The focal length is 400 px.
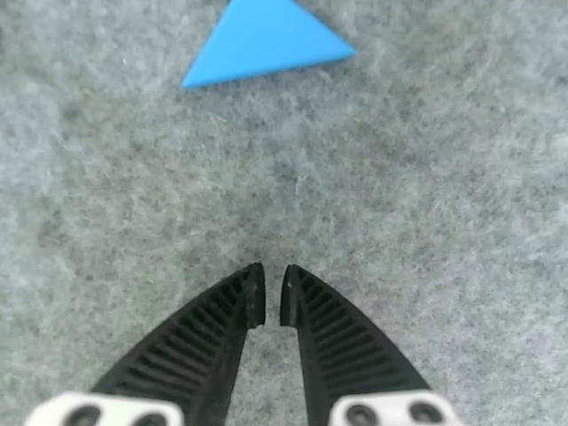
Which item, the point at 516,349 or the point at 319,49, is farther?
the point at 516,349

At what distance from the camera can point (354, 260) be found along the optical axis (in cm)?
12.7

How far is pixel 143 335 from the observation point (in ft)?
0.394

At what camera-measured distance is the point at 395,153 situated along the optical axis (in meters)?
0.123

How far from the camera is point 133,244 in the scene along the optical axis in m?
0.116

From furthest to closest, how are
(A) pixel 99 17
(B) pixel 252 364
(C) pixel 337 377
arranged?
(B) pixel 252 364 > (A) pixel 99 17 > (C) pixel 337 377

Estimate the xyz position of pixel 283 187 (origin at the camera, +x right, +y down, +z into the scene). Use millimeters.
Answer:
(-3, -8, 120)

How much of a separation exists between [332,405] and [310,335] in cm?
2.1

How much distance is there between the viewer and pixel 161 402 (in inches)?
2.95

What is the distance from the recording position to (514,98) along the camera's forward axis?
125mm

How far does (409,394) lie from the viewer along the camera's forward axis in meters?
0.078

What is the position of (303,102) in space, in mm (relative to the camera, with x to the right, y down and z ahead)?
(3, -32, 116)

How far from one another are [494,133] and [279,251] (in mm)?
77

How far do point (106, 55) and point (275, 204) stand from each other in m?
0.061

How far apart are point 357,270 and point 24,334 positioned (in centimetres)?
10.1

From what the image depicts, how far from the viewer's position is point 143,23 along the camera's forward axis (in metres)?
0.107

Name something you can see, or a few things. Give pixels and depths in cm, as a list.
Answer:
- blue triangle (261, 40): 10.4 cm

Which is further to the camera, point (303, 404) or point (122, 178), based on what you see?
point (303, 404)
